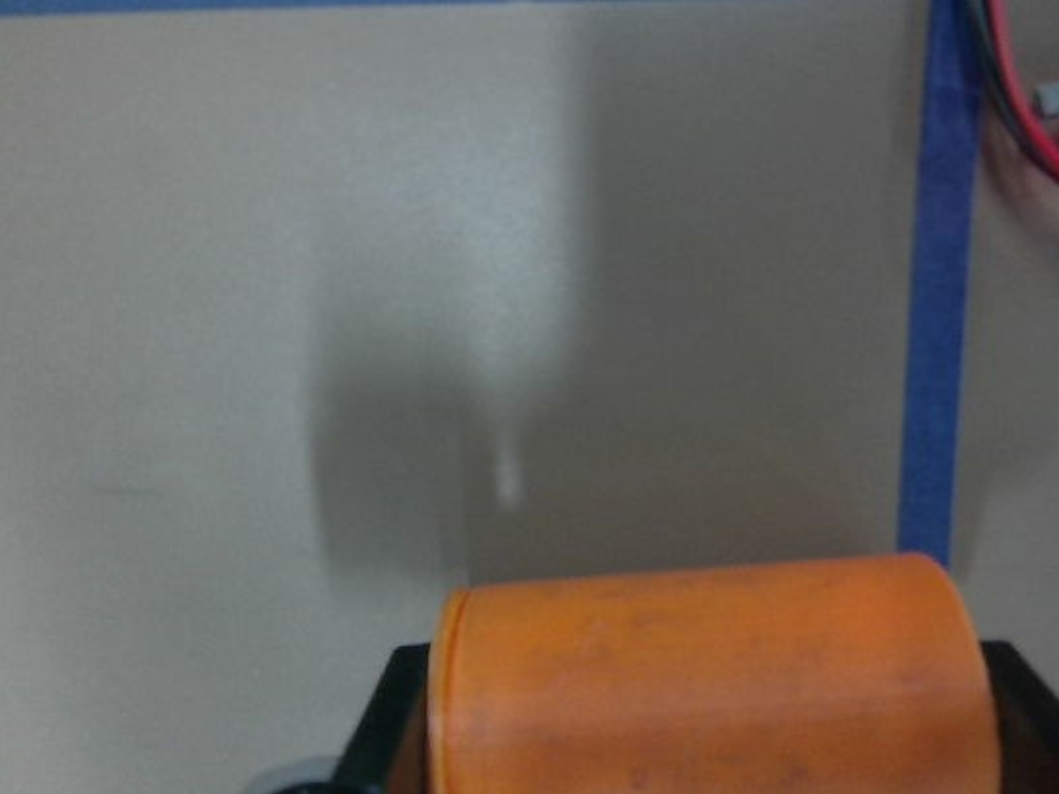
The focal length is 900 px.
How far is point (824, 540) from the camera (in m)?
0.17
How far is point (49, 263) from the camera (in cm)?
15.1
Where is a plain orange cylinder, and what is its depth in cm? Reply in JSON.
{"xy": [822, 684], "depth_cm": 11.8}
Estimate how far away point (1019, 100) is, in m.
0.14
